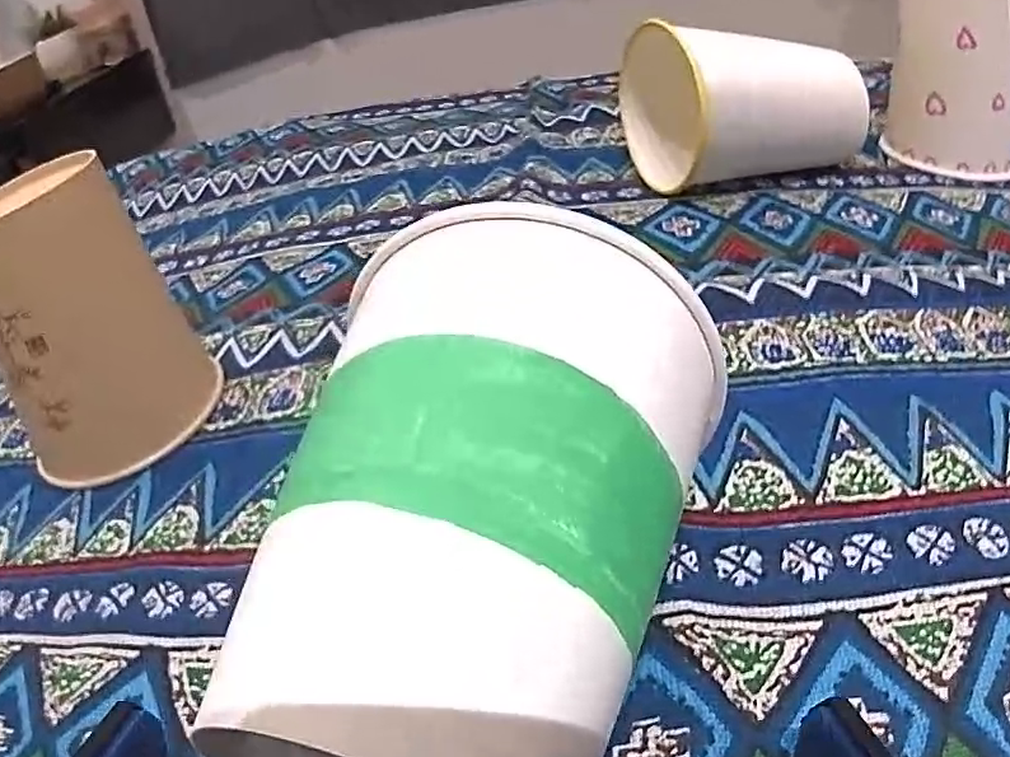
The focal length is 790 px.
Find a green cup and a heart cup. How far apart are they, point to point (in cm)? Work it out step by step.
Green cup: at (475, 509), depth ≈ 9.5 cm
Heart cup: at (953, 74), depth ≈ 25.6 cm
Difference in the image plane ≈ 27.6 cm
Depth difference = 25.6 - 9.5 = 16.1 cm
Distance = √(difference in the image plane² + depth difference²) = √(27.6² + 16.1²) = 32.0 cm
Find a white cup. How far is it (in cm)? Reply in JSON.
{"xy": [743, 102], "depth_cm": 25.4}
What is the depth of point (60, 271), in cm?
18.5
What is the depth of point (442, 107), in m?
0.475
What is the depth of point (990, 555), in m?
0.138
